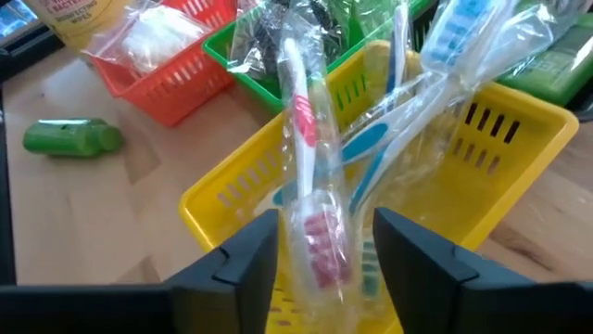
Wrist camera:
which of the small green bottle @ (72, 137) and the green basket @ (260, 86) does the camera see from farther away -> small green bottle
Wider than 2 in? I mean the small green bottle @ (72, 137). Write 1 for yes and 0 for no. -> 0
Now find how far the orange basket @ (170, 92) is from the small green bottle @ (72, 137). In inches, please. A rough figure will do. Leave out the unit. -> 4
